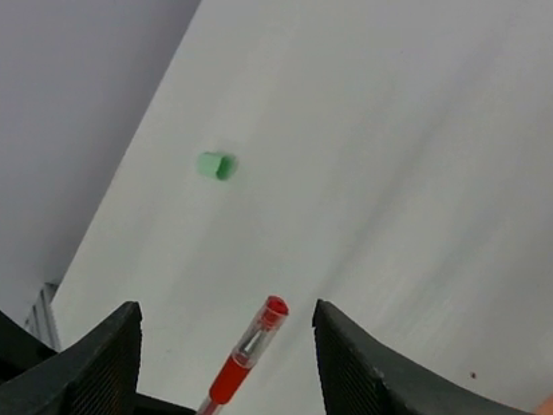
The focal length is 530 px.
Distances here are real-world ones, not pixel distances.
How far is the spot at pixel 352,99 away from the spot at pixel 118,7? 41.0 centimeters
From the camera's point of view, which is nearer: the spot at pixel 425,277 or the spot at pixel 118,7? The spot at pixel 425,277
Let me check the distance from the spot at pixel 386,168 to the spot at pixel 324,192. 5.3 centimeters
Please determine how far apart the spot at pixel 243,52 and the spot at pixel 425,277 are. 32.8 centimeters
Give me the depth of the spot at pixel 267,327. 19.1 centimeters
